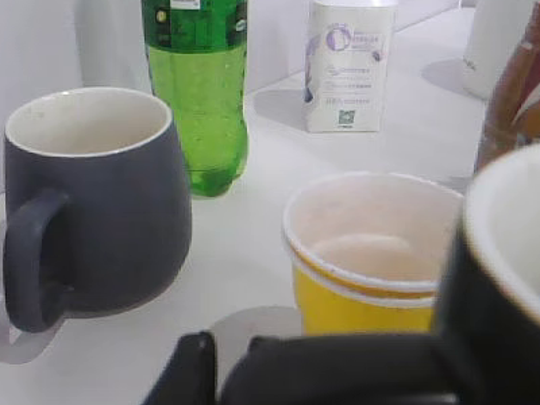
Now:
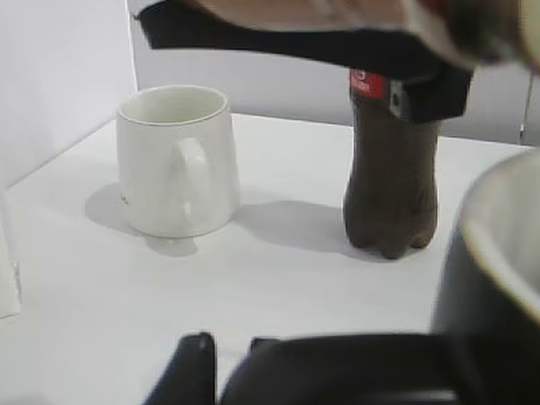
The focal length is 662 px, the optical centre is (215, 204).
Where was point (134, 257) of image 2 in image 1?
[475, 112]
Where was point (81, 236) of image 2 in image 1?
[423, 92]
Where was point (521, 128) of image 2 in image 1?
out of view
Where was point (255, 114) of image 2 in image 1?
out of view
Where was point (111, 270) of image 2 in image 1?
[455, 118]
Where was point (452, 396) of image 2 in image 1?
on the gripper
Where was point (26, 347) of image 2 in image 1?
[388, 153]
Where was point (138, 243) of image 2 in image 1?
[478, 104]
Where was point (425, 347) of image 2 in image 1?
on the gripper
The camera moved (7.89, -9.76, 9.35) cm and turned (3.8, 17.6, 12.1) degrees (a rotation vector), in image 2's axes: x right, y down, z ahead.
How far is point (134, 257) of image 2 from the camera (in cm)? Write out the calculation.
In image 1: (475, 112)
Lens distortion: small
Corrected for the turn = (475, 112) rotated by (-3.8, -17.6, -12.1) degrees = (241, 133)
Shift in y = 133 − 257 = -124 px
Pixels from centre = 133 − 204 = -71 px
Depth = (focal length × move down − pixels from centre × move ahead) ÷ shift = (662 × (-9.76) − (-71) × 9.35) ÷ (-124) = (-6461.12 − (-663.85)) ÷ (-124) = -5797.27 ÷ (-124) = 46.8 cm
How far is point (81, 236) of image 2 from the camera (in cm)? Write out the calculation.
In image 1: (423, 92)
Lens distortion: small
Corrected for the turn = (423, 92) rotated by (-3.8, -17.6, -12.1) degrees = (192, 122)
Shift in y = 122 − 236 = -114 px
Pixels from centre = 122 − 204 = -82 px
Depth = (focal length × move down − pixels from centre × move ahead) ÷ shift = (662 × (-9.76) − (-82) × 9.35) ÷ (-114) = (-6461.12 − (-766.7)) ÷ (-114) = -5694.42 ÷ (-114) = 50.0 cm
